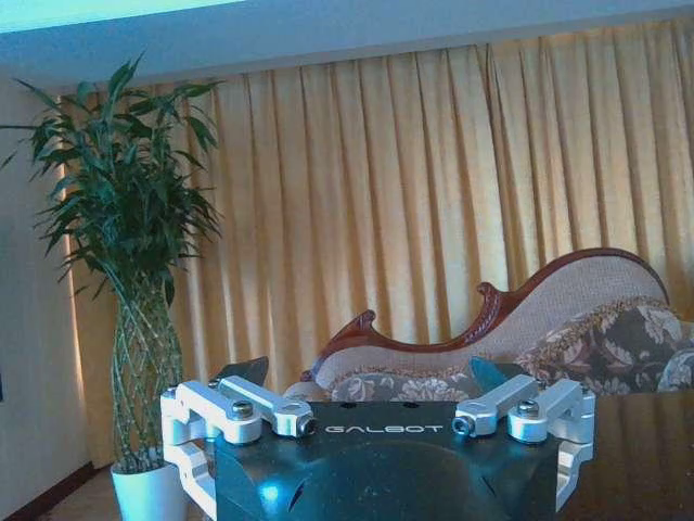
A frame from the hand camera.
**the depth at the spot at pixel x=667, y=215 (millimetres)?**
2475

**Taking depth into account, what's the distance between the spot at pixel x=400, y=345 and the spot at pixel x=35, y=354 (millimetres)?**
1952

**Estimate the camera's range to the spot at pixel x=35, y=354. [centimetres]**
227.5

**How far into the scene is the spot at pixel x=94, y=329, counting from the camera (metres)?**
2.590

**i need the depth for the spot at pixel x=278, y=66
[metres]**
2.526

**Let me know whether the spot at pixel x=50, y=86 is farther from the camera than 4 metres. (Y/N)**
N.

